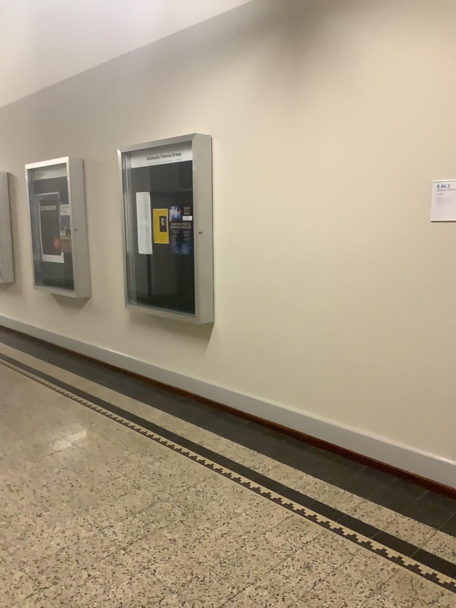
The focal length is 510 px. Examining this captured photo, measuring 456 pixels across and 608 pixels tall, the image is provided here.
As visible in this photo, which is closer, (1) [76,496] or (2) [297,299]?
(1) [76,496]

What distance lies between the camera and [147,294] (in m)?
4.65

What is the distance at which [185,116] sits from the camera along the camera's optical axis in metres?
4.12

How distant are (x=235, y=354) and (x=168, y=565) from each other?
1.93 metres

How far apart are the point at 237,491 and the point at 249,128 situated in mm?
2452

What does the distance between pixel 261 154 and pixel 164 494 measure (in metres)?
2.33

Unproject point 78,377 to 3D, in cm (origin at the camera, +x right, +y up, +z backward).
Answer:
(-144, -78, -493)

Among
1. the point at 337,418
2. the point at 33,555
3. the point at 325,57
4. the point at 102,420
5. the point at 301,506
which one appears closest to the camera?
the point at 33,555

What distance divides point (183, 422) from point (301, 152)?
2.17 meters

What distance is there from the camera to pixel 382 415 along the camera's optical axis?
10.3 ft

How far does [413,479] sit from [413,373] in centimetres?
63

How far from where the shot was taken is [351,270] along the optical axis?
3.19 m

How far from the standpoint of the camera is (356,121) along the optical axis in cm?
303

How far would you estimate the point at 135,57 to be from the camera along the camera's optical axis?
15.1 feet

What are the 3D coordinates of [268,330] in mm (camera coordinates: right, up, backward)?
(306, -243, -3750)

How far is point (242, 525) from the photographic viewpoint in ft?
8.46

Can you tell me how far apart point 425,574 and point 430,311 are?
4.38 feet

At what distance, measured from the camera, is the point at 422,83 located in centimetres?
271

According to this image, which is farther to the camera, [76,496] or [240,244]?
[240,244]

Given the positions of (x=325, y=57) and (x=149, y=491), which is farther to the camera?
(x=325, y=57)

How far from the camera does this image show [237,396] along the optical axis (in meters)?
4.05

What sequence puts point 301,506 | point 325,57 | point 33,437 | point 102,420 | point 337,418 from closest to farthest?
point 301,506, point 325,57, point 337,418, point 33,437, point 102,420

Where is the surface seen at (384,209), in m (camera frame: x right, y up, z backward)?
(0.92, 0.52, -2.97)
